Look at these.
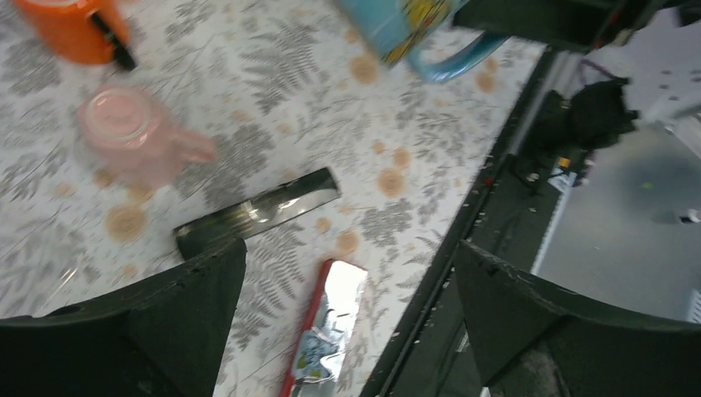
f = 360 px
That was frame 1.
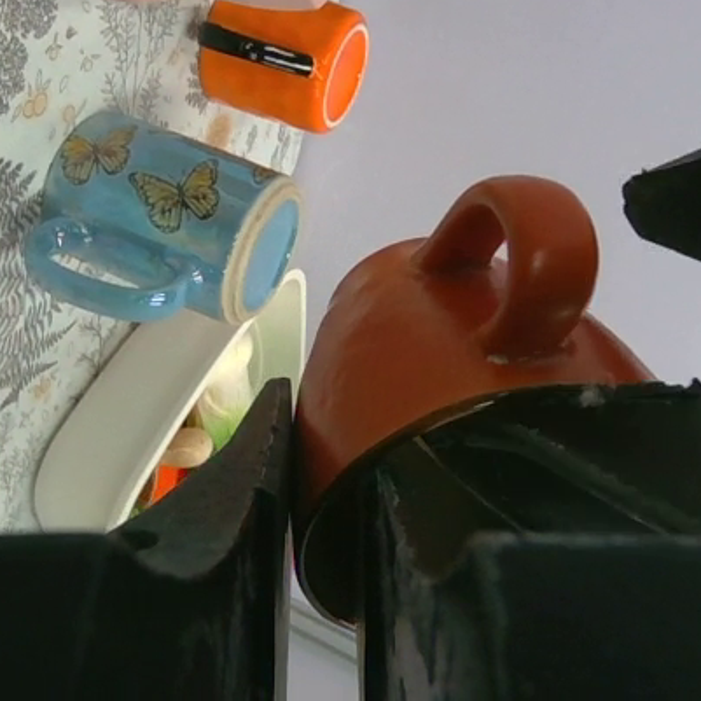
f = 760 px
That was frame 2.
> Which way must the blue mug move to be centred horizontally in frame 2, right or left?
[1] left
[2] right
2
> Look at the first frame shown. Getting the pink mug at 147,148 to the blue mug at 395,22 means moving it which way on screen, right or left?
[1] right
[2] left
1
